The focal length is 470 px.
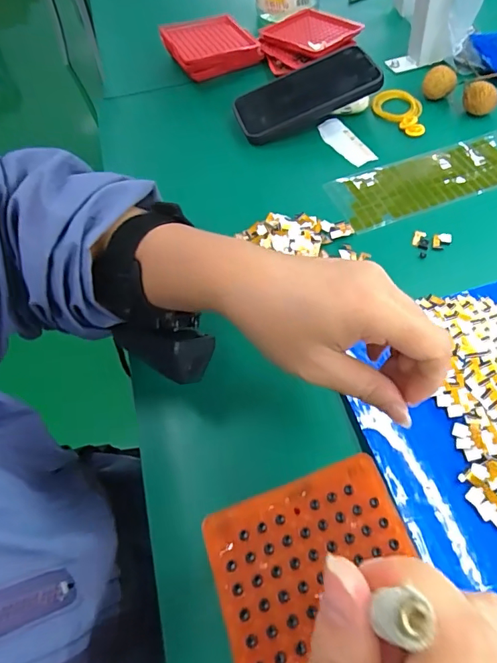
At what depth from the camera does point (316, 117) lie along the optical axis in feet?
1.535

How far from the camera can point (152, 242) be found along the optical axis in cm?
26.5

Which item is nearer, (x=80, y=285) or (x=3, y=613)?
(x=3, y=613)

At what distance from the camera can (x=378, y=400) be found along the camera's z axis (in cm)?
23.5

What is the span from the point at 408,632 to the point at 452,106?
54.0cm

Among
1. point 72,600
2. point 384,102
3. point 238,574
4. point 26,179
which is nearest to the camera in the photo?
point 238,574

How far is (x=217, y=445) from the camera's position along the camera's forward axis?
32.8 centimetres

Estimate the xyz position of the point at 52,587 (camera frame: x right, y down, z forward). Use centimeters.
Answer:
(-9.2, 11.9, 24.7)

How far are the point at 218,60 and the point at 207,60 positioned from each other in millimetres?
12

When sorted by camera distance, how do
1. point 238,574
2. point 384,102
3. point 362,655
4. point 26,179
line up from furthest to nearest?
1. point 384,102
2. point 26,179
3. point 238,574
4. point 362,655

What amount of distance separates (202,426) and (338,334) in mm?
150

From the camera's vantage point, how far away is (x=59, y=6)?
59.01 inches

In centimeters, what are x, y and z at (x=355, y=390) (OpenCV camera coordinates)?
(5.3, 2.8, 23.3)

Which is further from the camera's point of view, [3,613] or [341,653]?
[3,613]

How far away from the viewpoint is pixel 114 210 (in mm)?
276

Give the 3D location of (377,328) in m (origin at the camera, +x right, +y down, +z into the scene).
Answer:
(0.058, -0.002, 0.206)

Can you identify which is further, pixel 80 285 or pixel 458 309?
pixel 458 309

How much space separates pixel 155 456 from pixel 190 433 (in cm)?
2.8

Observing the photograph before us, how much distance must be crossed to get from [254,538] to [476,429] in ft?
0.553

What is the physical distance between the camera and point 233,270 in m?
0.247

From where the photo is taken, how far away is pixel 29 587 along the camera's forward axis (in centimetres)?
23.8

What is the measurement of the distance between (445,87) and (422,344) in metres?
0.414

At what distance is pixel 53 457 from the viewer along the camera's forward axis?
0.340 m
